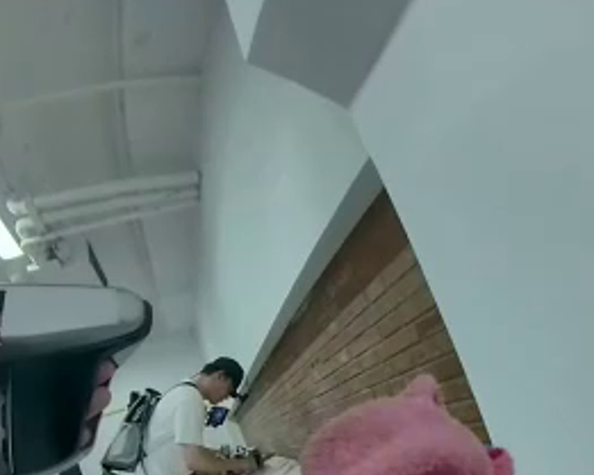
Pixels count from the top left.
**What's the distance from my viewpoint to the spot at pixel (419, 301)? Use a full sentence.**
The spot at pixel (419, 301) has a depth from the camera of 79 cm.

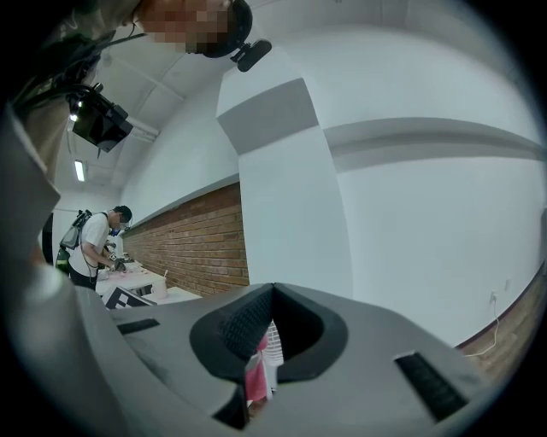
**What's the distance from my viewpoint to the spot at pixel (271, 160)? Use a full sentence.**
The spot at pixel (271, 160) has a depth from the camera of 52 cm.

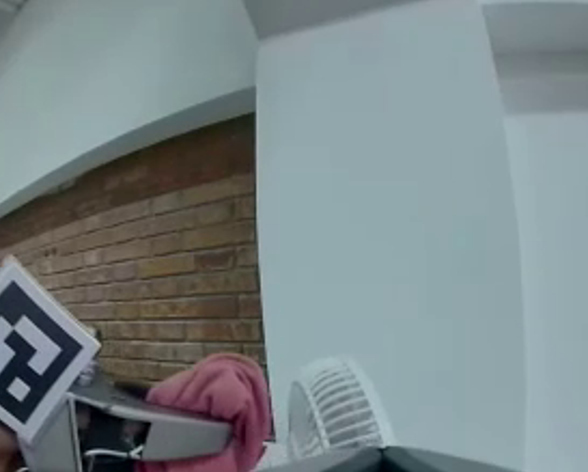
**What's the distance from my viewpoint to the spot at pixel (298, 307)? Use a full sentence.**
The spot at pixel (298, 307) has a depth from the camera of 50 cm.

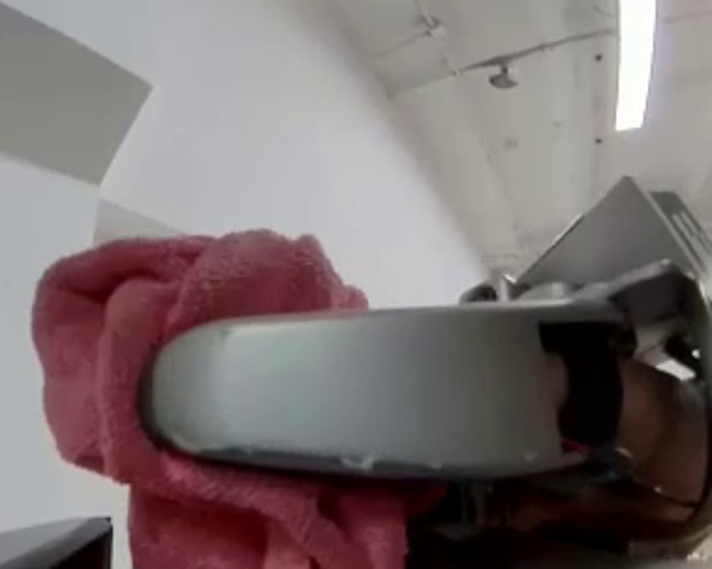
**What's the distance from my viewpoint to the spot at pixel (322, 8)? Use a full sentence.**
The spot at pixel (322, 8) has a depth from the camera of 175 cm.

